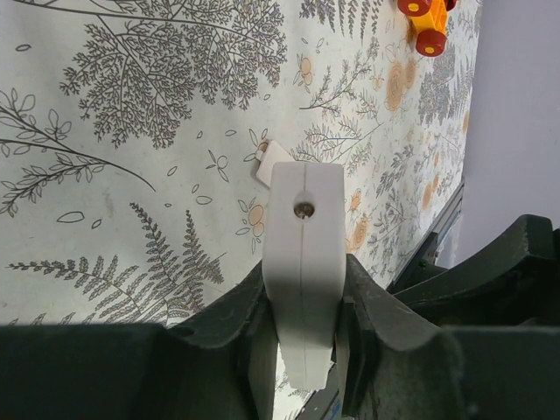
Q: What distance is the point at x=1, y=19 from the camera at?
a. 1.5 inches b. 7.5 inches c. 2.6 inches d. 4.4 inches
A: d.
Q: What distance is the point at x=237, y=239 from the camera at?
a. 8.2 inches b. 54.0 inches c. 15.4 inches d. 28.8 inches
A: a.
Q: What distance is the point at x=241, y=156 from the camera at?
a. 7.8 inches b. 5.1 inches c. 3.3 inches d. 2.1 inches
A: a.
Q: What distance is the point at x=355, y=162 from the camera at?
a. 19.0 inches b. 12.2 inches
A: b.
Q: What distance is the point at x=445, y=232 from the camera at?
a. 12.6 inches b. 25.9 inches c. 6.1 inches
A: b.
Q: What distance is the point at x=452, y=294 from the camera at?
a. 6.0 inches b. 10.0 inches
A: a.
